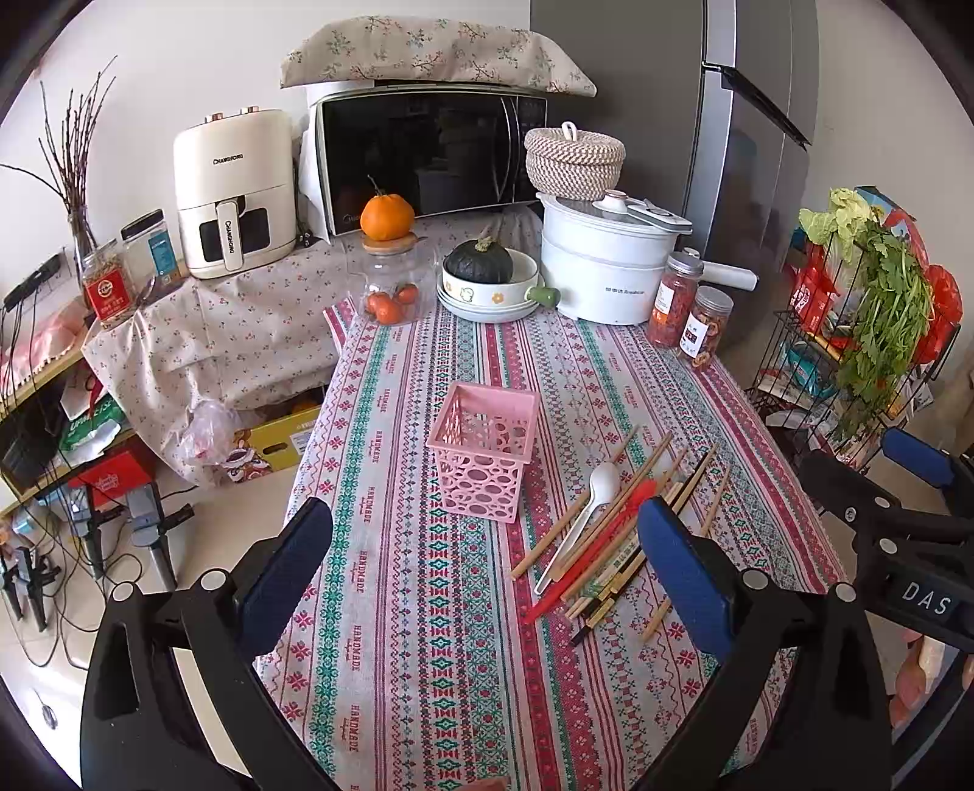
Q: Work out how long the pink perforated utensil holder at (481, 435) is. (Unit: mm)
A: That's around 118 mm.
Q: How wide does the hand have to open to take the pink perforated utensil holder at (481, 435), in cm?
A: About 7.6 cm across.
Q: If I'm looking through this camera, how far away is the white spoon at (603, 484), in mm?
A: About 344 mm from the camera.
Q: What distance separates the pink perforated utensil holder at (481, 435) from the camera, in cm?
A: The camera is 35.4 cm from the pink perforated utensil holder at (481, 435).
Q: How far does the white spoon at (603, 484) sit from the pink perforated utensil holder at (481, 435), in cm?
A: Around 12.7 cm.
